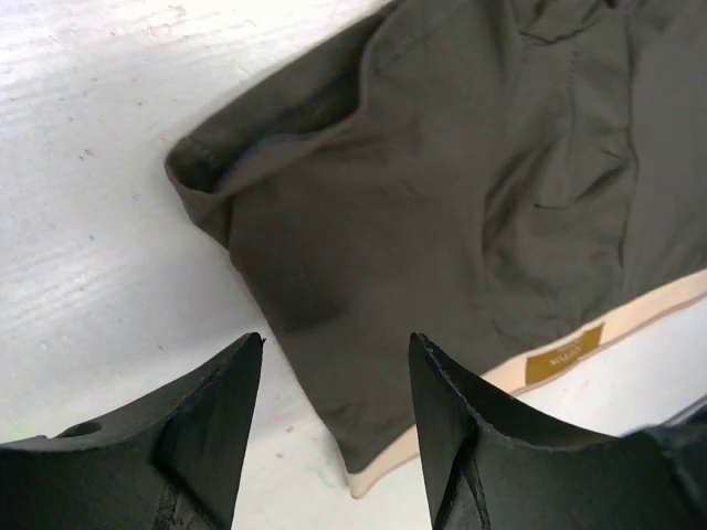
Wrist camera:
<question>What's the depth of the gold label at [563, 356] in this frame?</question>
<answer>about 26.1 cm</answer>
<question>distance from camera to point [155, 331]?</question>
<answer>about 15.9 cm</answer>
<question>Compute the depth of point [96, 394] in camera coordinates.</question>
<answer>about 15.9 cm</answer>
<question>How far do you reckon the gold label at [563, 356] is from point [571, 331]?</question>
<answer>about 1.7 cm</answer>
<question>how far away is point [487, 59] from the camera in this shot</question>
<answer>about 16.7 cm</answer>
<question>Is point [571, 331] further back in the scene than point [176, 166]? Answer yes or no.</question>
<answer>yes</answer>
